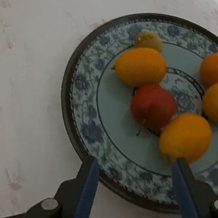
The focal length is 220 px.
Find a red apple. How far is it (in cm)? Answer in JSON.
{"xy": [152, 106], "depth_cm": 14.6}
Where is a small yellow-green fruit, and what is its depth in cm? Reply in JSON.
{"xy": [147, 40], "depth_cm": 17.7}
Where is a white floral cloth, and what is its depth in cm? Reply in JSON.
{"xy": [17, 76], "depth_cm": 16.4}
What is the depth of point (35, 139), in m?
0.148
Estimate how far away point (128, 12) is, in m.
0.222
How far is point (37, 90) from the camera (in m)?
0.163
